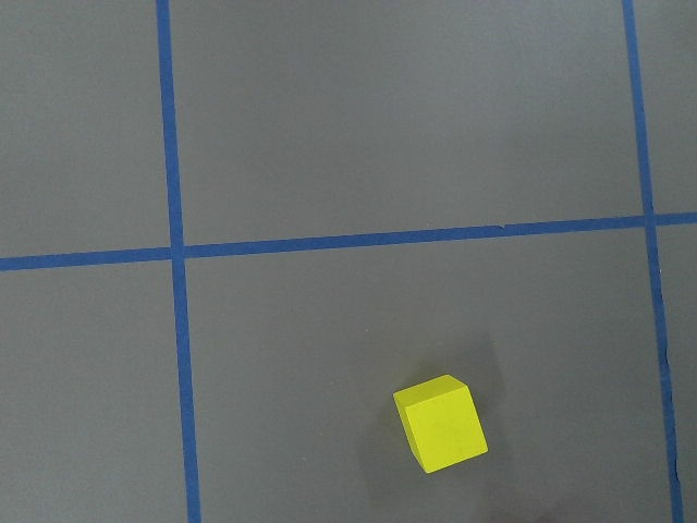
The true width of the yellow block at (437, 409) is 5.3cm.
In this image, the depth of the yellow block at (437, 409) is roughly 36.8cm.
